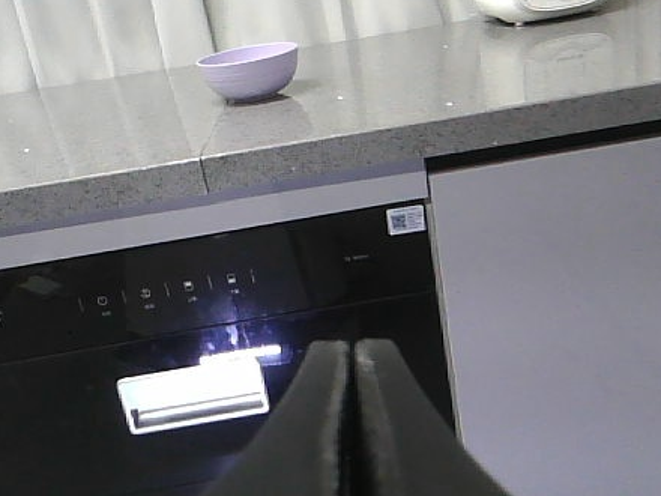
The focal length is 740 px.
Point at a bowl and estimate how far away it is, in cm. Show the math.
Pixel: (245, 74)
Endpoints: (207, 79), (294, 67)
Size in pixels = √((294 - 207)² + (79 - 67)²) = 88 px
True size ≈ 11.2 cm
Depth = focal length × true size / size in pixels = 740 × 11.2 / 88 = 94.2 cm
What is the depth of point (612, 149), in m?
0.780
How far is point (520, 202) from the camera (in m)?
0.797
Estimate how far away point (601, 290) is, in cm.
84.2
